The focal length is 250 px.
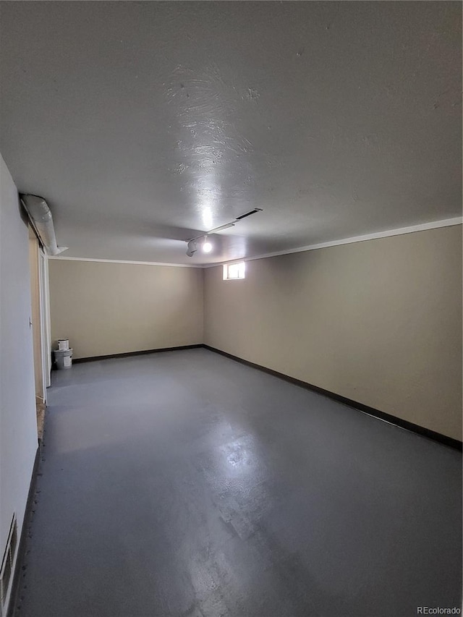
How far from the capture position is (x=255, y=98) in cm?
94

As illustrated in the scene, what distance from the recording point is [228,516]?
172cm

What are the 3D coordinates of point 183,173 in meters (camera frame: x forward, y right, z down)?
(1.56, -0.30, -0.83)

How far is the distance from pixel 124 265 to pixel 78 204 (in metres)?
4.00

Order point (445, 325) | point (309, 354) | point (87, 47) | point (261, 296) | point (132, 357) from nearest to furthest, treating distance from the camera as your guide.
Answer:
point (87, 47), point (445, 325), point (309, 354), point (261, 296), point (132, 357)

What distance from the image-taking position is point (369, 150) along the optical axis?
1287 mm

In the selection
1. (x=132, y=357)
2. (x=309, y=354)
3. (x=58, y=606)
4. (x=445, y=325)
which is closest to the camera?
(x=58, y=606)

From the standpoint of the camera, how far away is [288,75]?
843 mm

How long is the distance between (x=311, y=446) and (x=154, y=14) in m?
3.02

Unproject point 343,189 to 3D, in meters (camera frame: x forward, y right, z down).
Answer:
(1.78, 0.78, -0.84)

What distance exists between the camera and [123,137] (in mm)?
1178

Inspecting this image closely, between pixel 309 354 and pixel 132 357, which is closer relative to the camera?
pixel 309 354

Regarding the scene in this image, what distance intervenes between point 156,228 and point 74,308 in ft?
12.0

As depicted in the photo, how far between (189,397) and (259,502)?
2084mm

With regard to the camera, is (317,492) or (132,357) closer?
(317,492)

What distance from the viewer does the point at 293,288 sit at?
4.30 meters

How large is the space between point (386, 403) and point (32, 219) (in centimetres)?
411

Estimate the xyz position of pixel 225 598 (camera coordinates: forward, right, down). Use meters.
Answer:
(1.24, -0.03, 1.42)

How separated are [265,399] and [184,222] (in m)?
2.65

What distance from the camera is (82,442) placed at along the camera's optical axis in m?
2.59

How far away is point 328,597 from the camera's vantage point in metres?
1.26

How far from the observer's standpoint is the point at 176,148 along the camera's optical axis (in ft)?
4.20

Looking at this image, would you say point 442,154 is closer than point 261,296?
Yes
